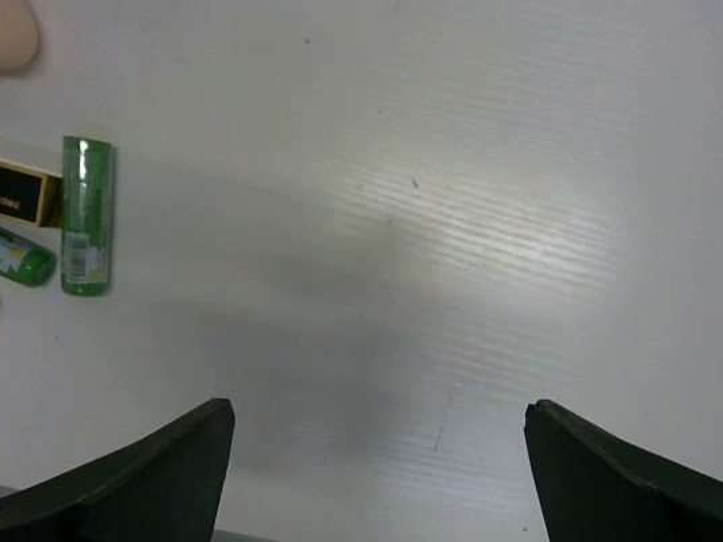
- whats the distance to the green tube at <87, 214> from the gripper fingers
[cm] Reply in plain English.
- About 16.5 centimeters from the green tube at <87, 214>.
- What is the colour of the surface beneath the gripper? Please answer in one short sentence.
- The surface is a pale greyish white.
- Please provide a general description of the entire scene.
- The photograph shows a mostly bare, pale surface with a few small dark marks and a bright reflection towards the right. Two green cylindrical items and a black box with gold edging lie together at the left edge, and a pale rounded object is partly visible in the upper left corner. Two dark gripper fingers extend into view from the bottom corners.
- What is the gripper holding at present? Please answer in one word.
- Nothing
